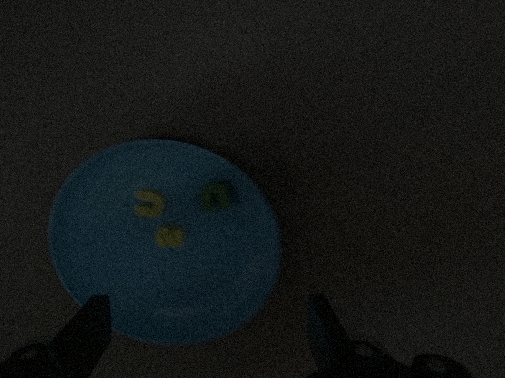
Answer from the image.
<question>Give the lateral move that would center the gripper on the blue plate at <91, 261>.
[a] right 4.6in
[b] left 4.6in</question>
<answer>[b]</answer>
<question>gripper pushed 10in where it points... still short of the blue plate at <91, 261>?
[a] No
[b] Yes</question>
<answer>[a]</answer>
